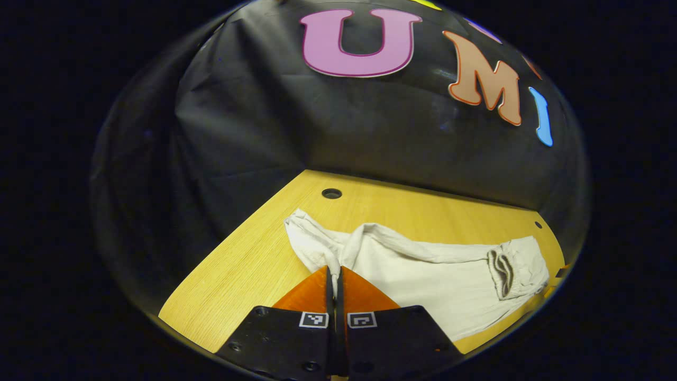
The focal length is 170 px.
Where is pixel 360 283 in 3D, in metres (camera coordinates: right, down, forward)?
(0.017, 0.074, 0.106)

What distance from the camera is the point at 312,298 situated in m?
0.09

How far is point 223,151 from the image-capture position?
434mm

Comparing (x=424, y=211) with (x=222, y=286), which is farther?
(x=424, y=211)

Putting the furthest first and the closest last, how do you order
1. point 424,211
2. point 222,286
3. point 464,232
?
1. point 424,211
2. point 464,232
3. point 222,286

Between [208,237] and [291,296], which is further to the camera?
[208,237]

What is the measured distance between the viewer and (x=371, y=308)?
0.07 metres

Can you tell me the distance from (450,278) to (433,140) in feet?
1.18

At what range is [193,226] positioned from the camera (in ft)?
1.45

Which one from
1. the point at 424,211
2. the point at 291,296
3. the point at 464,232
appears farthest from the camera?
the point at 424,211

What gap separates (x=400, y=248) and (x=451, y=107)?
387 millimetres

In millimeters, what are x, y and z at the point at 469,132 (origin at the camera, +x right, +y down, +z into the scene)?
(352, -186, 323)

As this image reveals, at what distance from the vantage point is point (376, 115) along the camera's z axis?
360 mm

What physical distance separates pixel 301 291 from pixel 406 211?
339mm

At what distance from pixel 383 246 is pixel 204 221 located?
0.62m

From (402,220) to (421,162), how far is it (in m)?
0.20

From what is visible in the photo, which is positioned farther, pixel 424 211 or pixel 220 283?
pixel 424 211

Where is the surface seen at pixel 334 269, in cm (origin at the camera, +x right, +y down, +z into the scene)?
(-0.3, 7.3, 12.9)

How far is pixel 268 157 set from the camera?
0.48 meters

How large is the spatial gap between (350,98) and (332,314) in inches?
16.86

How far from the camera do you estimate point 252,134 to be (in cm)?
42.3

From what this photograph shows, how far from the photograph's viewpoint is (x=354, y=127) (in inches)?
15.51

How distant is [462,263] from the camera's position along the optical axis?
0.678ft
